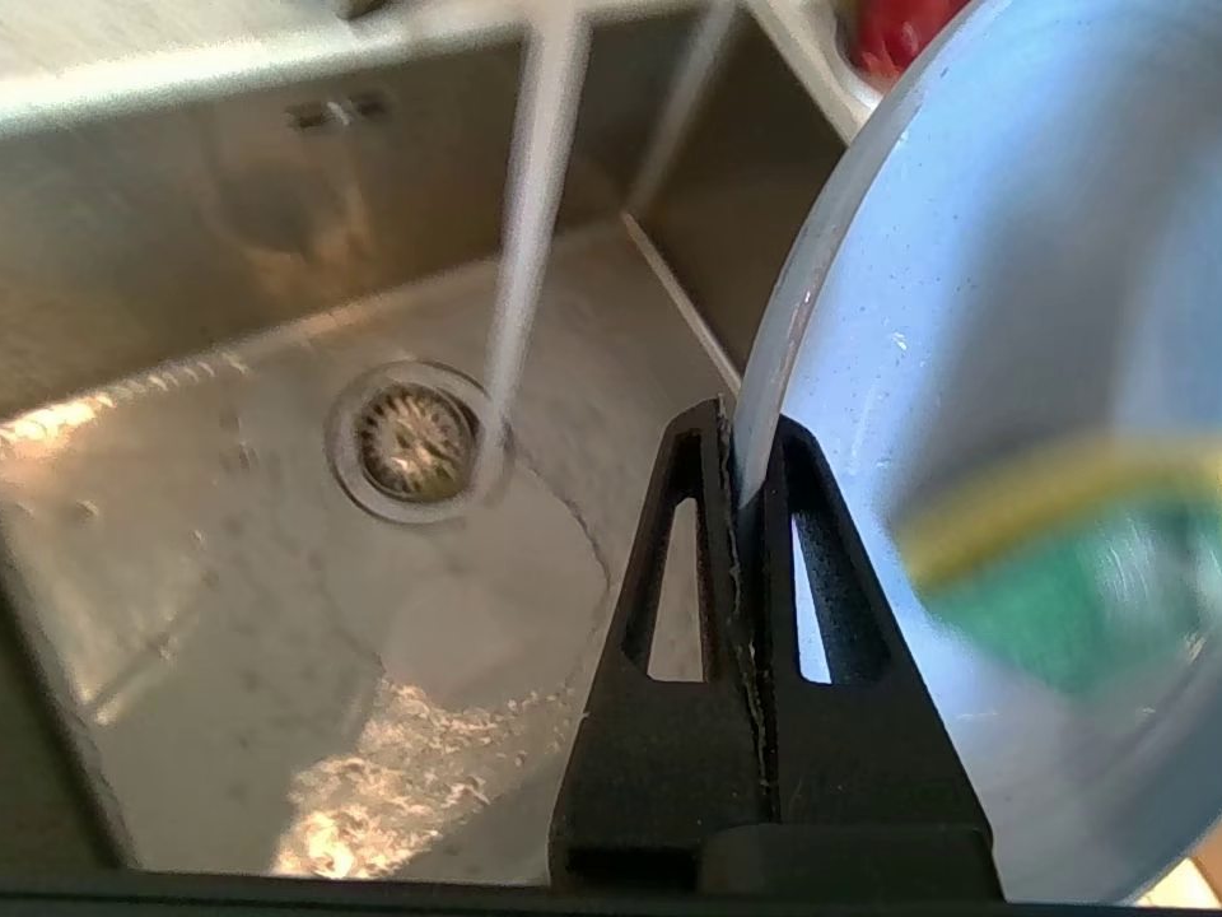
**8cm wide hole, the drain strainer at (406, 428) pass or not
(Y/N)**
N

